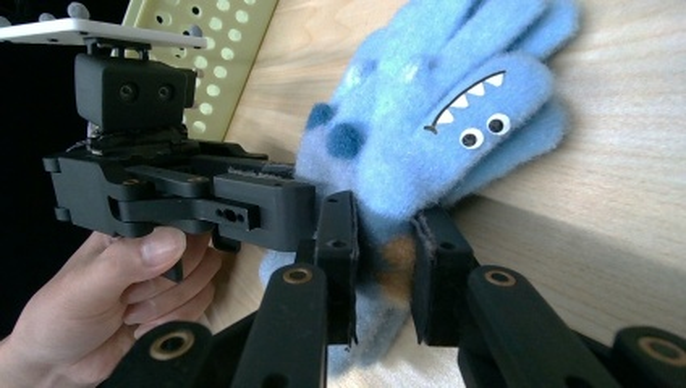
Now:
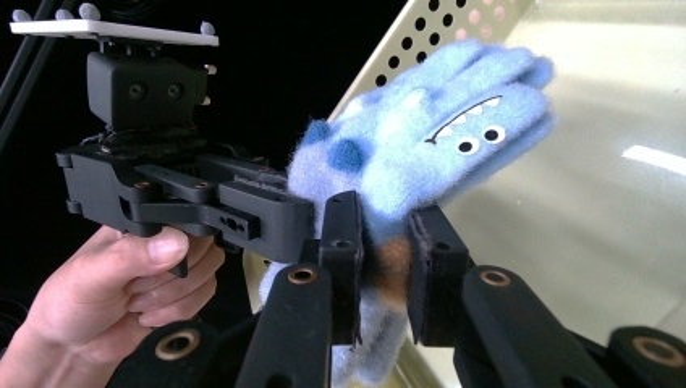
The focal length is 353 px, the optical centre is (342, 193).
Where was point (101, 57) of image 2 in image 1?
moved
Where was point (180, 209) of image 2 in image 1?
moved
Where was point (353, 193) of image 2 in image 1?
moved
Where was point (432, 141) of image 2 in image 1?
moved
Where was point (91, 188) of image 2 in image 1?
moved
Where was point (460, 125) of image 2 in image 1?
moved
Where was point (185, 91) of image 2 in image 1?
moved
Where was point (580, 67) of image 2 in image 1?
out of view
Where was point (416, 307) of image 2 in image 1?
on the gripper
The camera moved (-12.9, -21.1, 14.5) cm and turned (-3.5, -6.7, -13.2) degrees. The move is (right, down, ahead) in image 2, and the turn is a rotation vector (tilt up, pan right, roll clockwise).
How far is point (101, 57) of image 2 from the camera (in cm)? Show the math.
In image 1: it moved, so can't triangulate
Estimated depth: about 15.9 cm
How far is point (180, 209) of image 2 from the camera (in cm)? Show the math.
In image 1: it moved, so can't triangulate
Estimated depth: about 13.2 cm
